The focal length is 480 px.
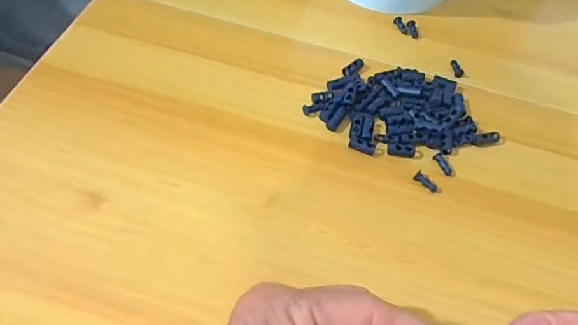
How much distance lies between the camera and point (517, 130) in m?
0.35

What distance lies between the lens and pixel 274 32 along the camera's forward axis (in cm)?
38.0

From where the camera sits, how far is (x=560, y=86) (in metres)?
0.38

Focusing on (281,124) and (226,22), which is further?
(226,22)

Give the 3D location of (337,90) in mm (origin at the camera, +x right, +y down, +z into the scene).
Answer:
(35, -52, 349)

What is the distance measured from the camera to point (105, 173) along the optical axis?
299 millimetres

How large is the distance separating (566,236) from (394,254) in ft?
0.37

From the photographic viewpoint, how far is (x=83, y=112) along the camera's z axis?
0.32m

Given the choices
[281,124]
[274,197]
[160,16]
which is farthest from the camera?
[160,16]

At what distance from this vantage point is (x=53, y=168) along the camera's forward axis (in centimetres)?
30.0

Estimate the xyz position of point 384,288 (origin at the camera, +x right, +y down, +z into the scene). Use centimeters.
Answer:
(5.3, 7.1, 27.2)

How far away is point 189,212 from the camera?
0.940 feet

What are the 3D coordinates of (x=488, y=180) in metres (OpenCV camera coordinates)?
(0.132, 0.012, 0.321)

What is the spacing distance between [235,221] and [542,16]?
1.105ft

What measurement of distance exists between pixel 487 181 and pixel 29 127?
30.0cm

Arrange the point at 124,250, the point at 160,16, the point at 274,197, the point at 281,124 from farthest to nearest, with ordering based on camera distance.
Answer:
1. the point at 160,16
2. the point at 281,124
3. the point at 274,197
4. the point at 124,250

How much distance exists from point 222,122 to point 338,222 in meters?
0.10

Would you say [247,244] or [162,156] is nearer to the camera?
[247,244]

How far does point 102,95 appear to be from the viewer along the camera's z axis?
1.097 ft

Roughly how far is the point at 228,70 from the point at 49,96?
0.12m

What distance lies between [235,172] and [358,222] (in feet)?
0.27

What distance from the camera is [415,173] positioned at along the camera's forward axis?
1.036ft
